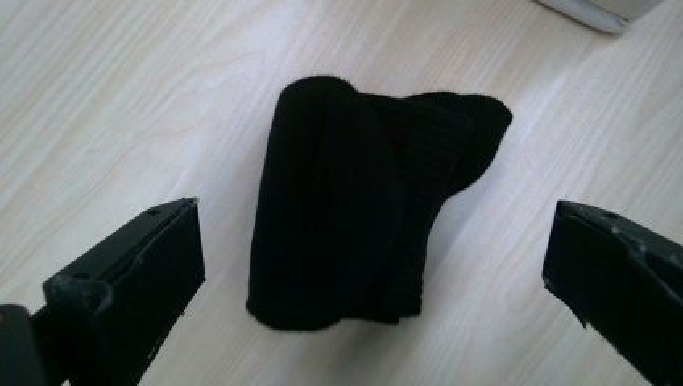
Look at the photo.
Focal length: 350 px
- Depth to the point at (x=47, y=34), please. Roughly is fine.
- Approximately 177 millimeters
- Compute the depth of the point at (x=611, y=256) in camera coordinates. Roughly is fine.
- Approximately 69 millimeters
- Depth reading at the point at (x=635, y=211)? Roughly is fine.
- Approximately 156 millimeters
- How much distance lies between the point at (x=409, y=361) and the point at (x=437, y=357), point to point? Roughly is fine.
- Approximately 12 millimeters
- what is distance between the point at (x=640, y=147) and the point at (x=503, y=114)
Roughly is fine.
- Approximately 76 millimeters
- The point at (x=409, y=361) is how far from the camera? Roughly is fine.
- Approximately 151 millimeters
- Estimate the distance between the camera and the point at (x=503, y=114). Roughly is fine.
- Approximately 140 millimeters
